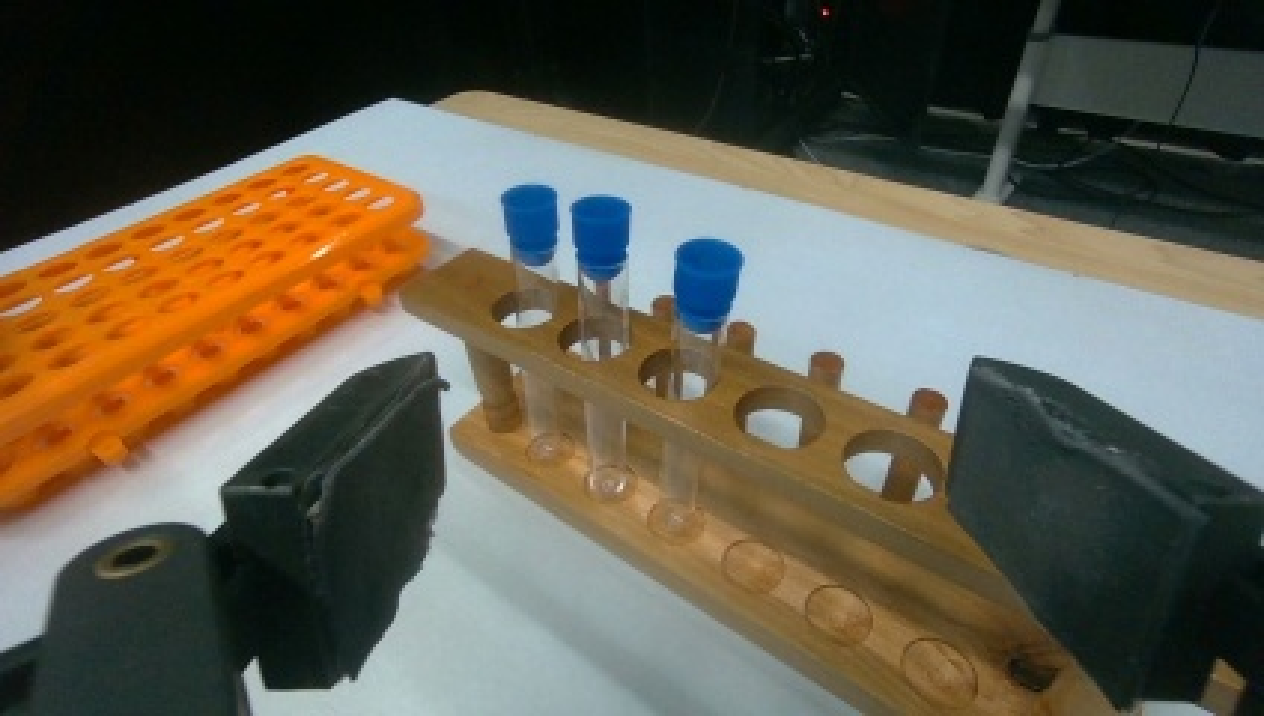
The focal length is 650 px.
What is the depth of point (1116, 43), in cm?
131.6
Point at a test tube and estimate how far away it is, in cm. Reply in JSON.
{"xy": [529, 201], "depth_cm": 18.2}
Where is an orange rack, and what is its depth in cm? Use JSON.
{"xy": [141, 320], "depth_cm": 29.0}
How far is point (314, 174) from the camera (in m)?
0.402
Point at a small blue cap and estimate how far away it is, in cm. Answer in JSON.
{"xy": [597, 213], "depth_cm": 17.2}
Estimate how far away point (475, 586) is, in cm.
23.1
